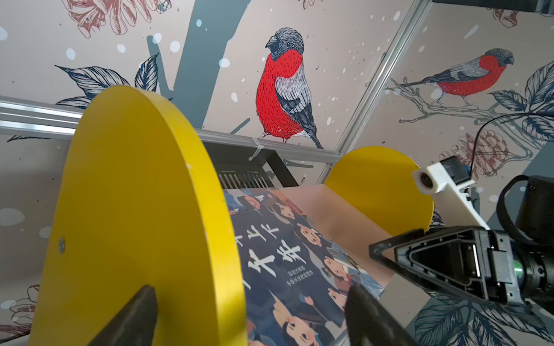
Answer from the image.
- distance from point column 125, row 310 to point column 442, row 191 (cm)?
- 35.3 cm or so.
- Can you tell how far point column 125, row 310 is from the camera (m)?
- 0.077 m.
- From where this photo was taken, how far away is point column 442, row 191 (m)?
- It's 0.333 m away.
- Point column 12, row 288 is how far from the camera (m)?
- Somewhere near 0.399 m.
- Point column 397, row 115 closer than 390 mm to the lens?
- No
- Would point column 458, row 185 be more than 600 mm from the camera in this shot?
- No
